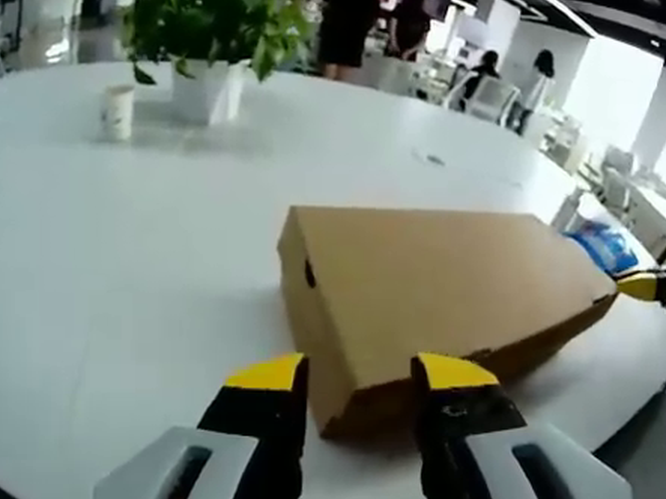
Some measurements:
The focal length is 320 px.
Question: How far does the point at (462, 384) lie from the point of view of this shot (metres)? Just the number.
Answer: 0.09

Question: Compared with the point at (296, 390), is the point at (433, 253) closer to the camera? Write 1 for yes and 0 for no.
Answer: 0

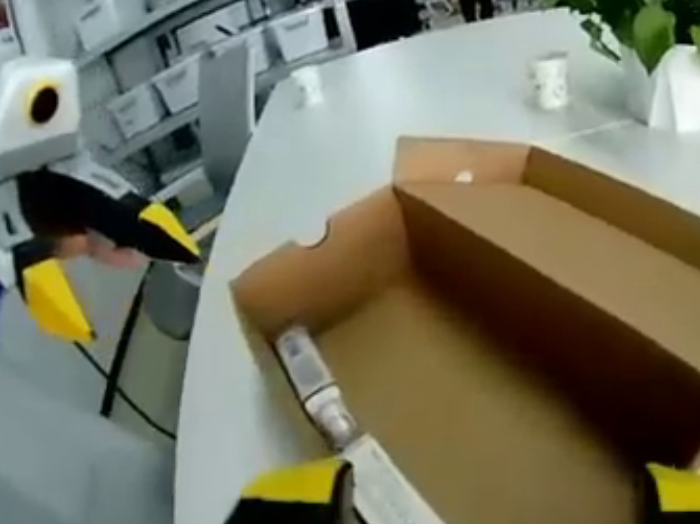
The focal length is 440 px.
Question: How far does the point at (274, 239) lie from the point of view of this shot (metres)? Just the number.
Answer: 0.55

Question: Compared with the point at (508, 422), is the point at (682, 502) closer to the camera? Write 1 for yes and 0 for no.
Answer: 1

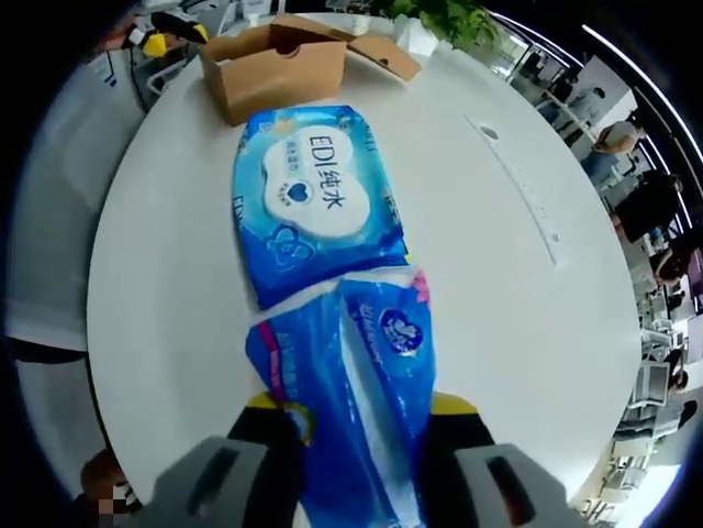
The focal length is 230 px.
Question: How far does the point at (174, 231) lie from the point of view of this shot (metres)? Just the number.
Answer: 0.15

Question: Compared with the point at (416, 240), is the point at (392, 394) closer to the camera? Write 1 for yes and 0 for no.
Answer: 1

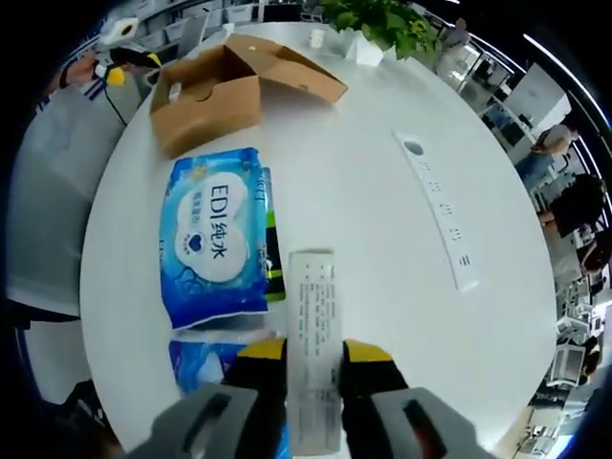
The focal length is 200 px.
Question: How far does the point at (250, 227) lie from the point of view of this shot (metres)? Just the number.
Answer: 0.18

Question: Compared with the point at (394, 337), is the point at (237, 282) closer to the camera? Write 1 for yes and 0 for no.
Answer: 1

